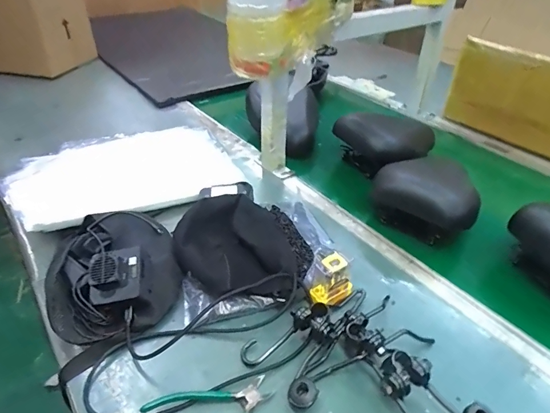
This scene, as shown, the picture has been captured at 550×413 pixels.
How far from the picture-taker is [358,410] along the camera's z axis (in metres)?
0.458

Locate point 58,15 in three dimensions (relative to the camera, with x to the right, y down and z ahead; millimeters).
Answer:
(-648, -573, 1144)

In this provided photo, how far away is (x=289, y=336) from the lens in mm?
526

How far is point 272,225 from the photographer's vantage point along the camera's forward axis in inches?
24.52

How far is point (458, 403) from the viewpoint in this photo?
472 mm

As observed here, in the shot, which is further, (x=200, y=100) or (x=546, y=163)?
(x=200, y=100)

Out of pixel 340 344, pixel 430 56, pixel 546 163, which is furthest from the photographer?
pixel 430 56

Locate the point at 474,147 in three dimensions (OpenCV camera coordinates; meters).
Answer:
(0.578, -0.170, 1.108)

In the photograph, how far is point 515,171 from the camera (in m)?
1.063

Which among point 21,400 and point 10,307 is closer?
point 21,400

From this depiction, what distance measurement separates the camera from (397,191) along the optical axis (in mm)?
674

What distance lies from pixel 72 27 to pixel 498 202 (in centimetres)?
145.2

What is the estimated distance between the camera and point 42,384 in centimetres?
119.6

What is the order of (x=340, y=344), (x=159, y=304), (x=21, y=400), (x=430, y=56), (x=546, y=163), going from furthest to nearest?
(x=21, y=400) → (x=430, y=56) → (x=546, y=163) → (x=159, y=304) → (x=340, y=344)

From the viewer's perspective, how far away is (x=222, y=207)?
66.8 centimetres

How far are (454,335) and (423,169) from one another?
11.78 inches

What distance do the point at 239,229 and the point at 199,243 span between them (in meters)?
0.070

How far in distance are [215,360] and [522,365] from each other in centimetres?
41.1

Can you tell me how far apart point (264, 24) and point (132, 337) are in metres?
0.523

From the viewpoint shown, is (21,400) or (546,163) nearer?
(546,163)

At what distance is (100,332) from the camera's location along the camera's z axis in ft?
1.759

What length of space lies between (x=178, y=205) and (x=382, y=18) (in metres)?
0.628

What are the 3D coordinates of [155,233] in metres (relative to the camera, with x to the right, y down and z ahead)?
(-0.206, 0.046, 0.659)
